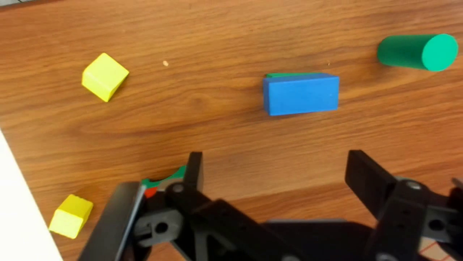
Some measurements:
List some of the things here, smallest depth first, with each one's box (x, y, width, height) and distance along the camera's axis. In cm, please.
1. green cylinder: [377, 34, 81, 37], 22.2 cm
2. blue rectangular block: [263, 73, 76, 43], 24.4 cm
3. yellow cube: [82, 53, 47, 49], 26.2 cm
4. yellow cube: [49, 195, 44, 44], 29.1 cm

